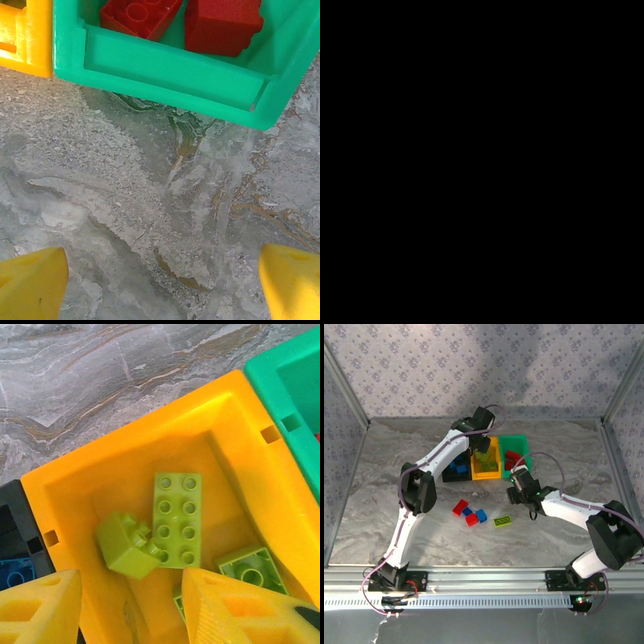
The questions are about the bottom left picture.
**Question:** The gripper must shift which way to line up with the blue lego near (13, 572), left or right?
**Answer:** left

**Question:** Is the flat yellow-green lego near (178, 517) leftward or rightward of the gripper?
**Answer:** right

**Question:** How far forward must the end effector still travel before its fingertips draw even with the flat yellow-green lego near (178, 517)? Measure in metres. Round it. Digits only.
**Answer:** 0.08

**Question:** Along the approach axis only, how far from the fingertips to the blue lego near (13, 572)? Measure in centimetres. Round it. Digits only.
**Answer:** 7

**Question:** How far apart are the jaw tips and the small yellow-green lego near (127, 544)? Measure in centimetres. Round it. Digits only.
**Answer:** 6

